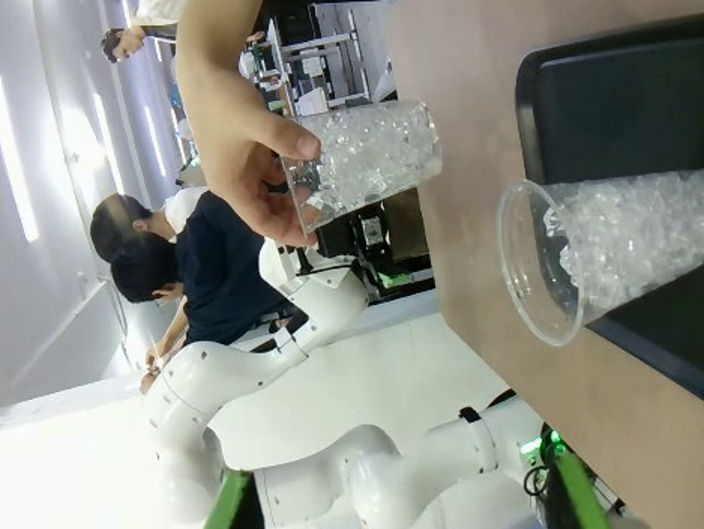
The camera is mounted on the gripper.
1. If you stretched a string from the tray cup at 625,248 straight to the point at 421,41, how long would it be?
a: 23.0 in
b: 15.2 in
a
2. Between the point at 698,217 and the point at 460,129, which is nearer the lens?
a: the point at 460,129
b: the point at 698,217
b
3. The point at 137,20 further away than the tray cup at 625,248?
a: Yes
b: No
a
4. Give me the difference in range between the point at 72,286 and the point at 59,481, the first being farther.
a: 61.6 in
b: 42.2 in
a
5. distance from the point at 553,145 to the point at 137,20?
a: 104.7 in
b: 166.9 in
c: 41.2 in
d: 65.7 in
a
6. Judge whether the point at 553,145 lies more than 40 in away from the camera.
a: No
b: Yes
a
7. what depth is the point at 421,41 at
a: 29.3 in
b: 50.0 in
a
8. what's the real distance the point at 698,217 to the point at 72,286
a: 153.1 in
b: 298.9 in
a
